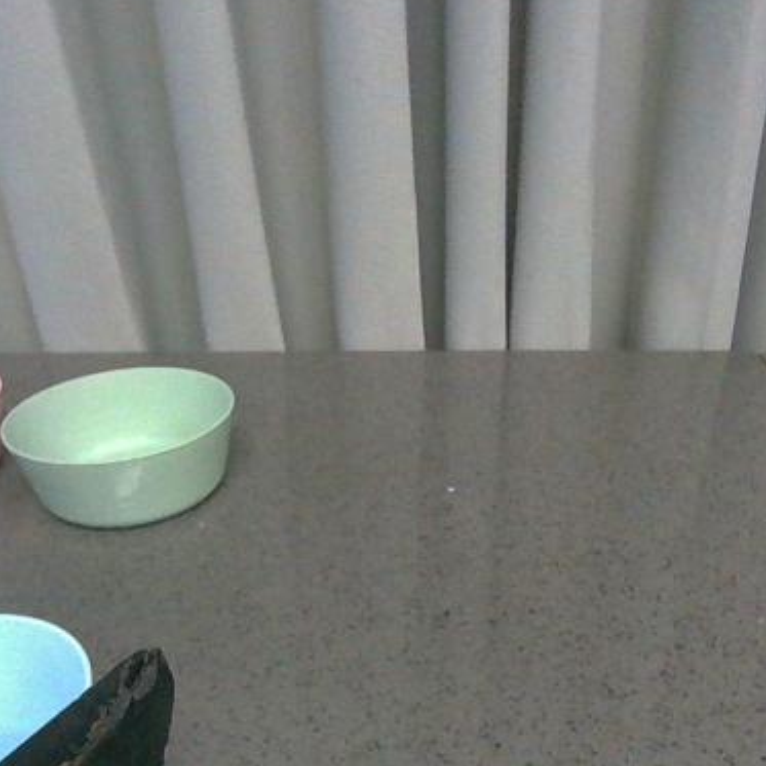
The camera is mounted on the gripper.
Q1. Does the green bowl surpass 25 cm in width? Yes or no?
A1. No.

